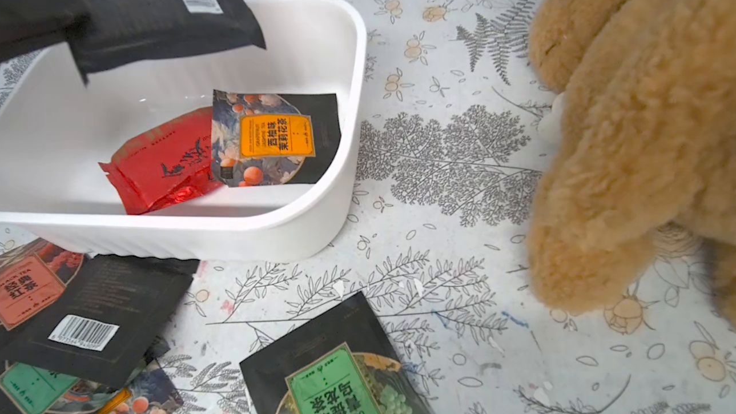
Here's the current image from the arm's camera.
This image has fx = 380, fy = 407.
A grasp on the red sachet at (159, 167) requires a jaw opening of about 67 millimeters.
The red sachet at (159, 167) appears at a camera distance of 254 millimeters.
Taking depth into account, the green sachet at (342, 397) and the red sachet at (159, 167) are 181 millimeters apart.
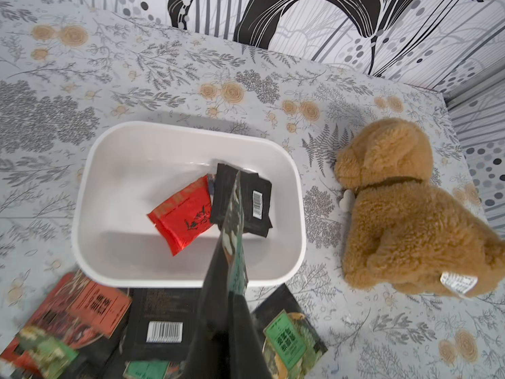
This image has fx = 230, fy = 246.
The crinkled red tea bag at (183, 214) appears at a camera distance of 279 millimeters.
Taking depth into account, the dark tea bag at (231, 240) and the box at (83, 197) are 173 millimeters apart.
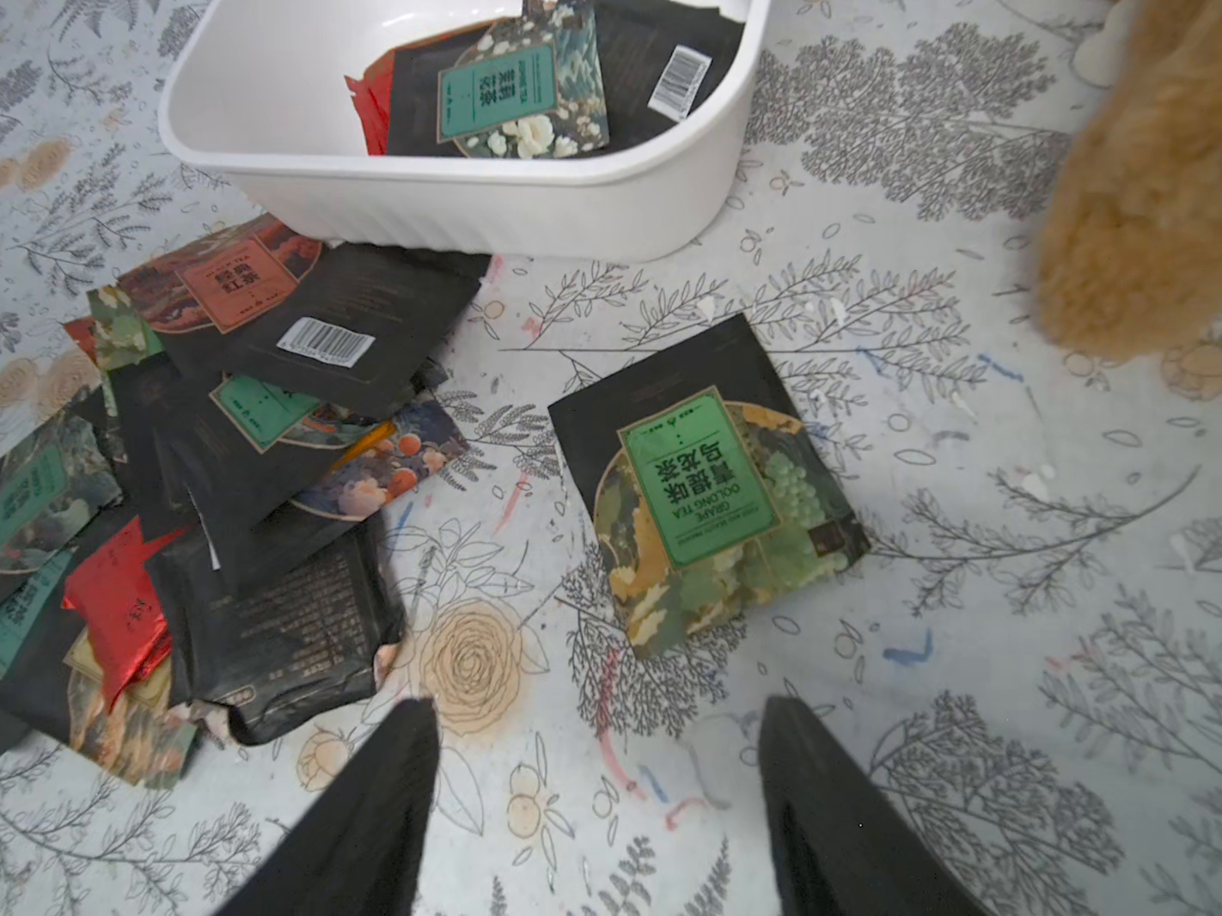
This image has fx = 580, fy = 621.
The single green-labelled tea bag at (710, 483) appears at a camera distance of 188 millimeters.
